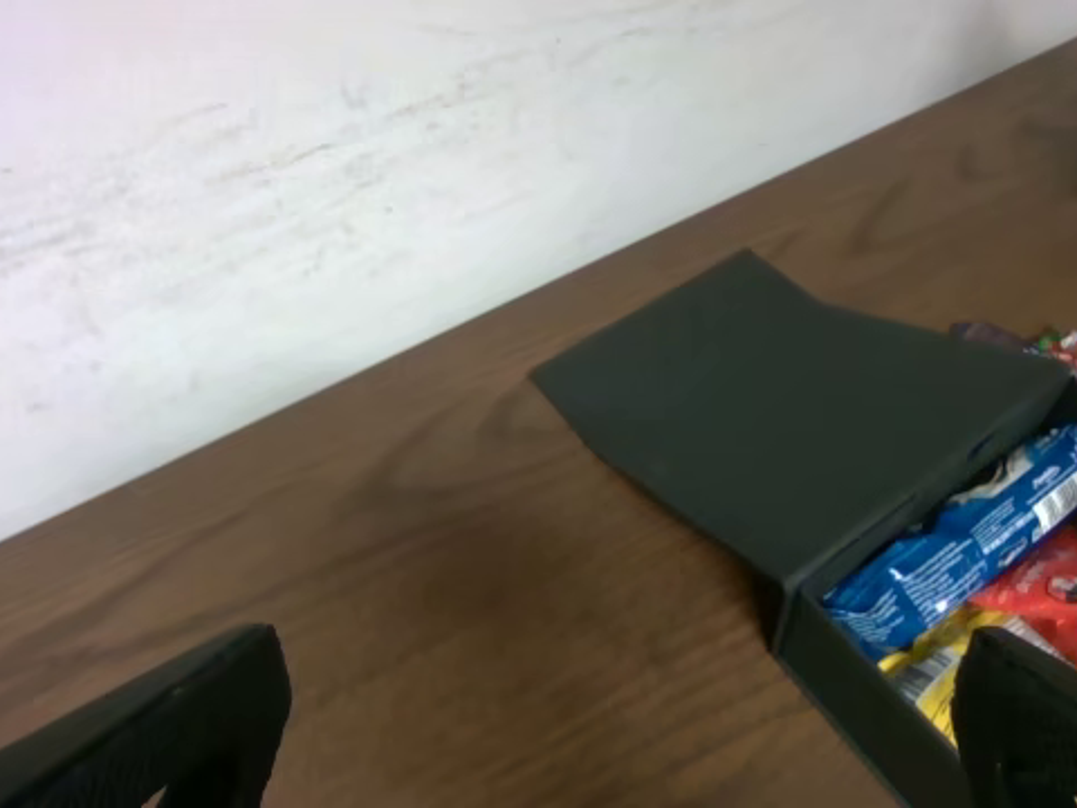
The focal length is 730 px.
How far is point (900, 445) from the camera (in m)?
0.375
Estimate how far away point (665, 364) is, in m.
0.499
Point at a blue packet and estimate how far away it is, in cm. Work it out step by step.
Location: (894, 598)
Opposite edges: (943, 506), (996, 575)
Span in the image = √((996 − 943)² + (575 − 506)²) = 87 px
Real span ≈ 4.0 cm
Depth = focal length × real span ÷ span in the image = 730 × 4.0 ÷ 87 = 33.6 cm
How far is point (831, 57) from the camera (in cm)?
58.5
